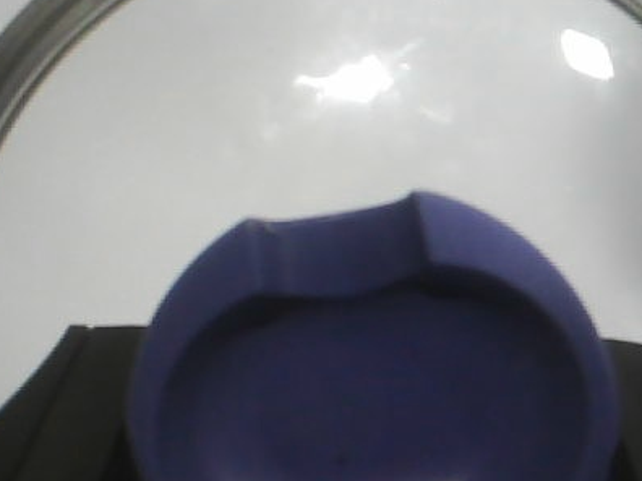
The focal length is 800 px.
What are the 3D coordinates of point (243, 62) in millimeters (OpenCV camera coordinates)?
(-27, -63, 284)

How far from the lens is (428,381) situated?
3.44 inches

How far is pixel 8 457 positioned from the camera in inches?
3.50

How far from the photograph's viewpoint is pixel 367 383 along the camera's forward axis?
8.8 cm

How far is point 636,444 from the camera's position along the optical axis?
0.093 m

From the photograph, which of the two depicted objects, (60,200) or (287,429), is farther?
(60,200)

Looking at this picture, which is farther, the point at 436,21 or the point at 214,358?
the point at 436,21

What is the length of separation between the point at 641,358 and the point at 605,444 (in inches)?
0.98

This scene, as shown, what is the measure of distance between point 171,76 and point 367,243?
0.218m

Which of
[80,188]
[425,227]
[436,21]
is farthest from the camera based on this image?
[80,188]

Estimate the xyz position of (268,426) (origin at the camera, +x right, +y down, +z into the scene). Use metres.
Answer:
(-0.006, 0.020, 0.089)

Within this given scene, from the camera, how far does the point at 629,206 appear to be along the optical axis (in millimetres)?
276

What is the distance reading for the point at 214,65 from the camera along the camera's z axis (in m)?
0.285

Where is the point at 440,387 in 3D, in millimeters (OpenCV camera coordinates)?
(13, 16, 88)

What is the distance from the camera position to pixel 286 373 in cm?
8.8

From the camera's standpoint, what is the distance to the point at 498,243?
0.277 feet

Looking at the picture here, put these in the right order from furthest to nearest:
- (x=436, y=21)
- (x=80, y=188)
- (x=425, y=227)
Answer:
(x=80, y=188) > (x=436, y=21) > (x=425, y=227)

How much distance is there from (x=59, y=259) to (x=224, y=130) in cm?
7.7

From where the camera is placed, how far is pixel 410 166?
0.281 metres

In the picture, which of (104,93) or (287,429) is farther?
(104,93)

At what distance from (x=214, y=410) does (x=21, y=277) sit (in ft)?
0.767

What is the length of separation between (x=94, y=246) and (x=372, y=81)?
117mm

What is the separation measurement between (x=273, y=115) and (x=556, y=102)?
100 millimetres
